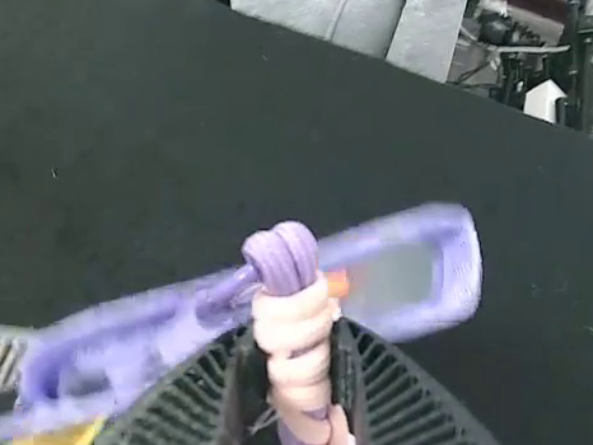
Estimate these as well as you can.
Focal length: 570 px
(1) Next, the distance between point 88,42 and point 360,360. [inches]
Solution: 16.7 inches
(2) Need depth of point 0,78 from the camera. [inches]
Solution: 17.1 inches
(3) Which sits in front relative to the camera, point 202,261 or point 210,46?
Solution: point 202,261
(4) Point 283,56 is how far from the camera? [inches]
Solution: 19.0 inches
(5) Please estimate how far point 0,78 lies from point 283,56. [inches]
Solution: 8.2 inches
